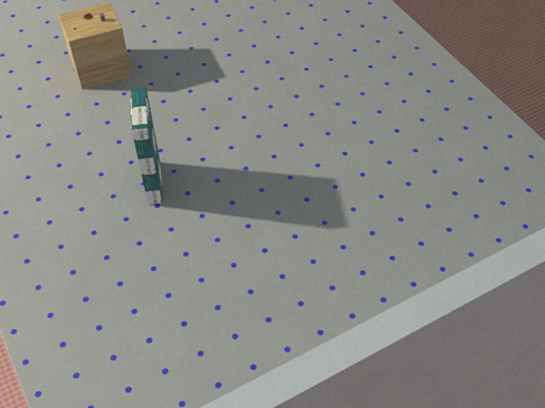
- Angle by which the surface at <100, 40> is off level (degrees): 90°
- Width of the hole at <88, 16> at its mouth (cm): 1.3 cm
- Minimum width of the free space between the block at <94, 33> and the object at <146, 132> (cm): 15.5 cm
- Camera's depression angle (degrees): 52°
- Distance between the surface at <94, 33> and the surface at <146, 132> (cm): 22.4 cm
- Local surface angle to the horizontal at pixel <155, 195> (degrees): 90°
